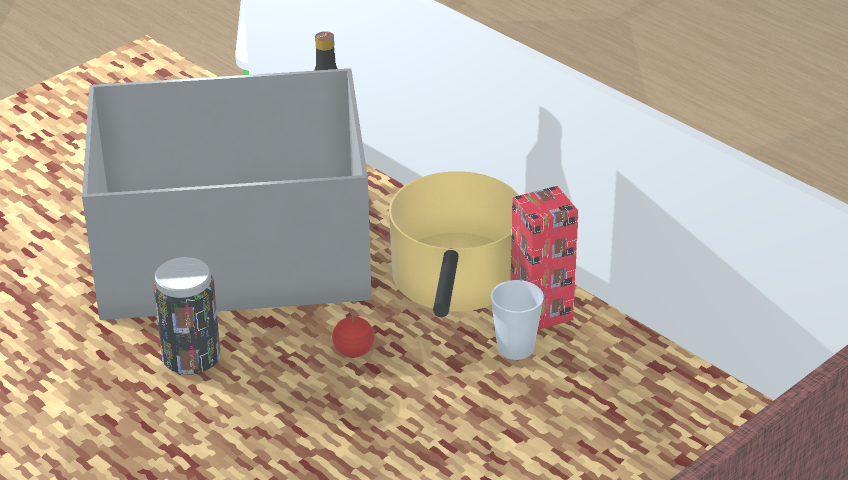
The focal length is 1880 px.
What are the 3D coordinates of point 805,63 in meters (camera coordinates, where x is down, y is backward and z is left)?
(-0.465, -4.944, -1.004)

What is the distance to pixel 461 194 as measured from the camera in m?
2.870

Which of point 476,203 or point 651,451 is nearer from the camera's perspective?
point 651,451

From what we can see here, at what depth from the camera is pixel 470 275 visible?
272.1 centimetres

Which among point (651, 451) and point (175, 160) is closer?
point (651, 451)

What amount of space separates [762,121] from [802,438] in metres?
2.848

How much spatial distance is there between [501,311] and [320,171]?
51.1 centimetres

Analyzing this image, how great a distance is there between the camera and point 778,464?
1.938 metres

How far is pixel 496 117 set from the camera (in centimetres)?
316.1

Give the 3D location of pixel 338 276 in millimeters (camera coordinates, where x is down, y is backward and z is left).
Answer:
(53, -2751, 125)

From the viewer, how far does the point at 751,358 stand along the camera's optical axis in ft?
9.681

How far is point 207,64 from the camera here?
16.294 feet

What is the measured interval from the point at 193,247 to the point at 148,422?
10.73 inches

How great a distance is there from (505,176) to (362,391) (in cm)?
71.2

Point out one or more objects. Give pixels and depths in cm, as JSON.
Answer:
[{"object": "cup", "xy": [516, 317], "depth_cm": 261.1}, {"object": "box", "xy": [546, 250], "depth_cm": 264.2}]

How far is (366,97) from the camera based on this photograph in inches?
134.37

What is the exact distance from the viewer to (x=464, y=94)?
3.198 metres

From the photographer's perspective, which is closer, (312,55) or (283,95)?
(283,95)
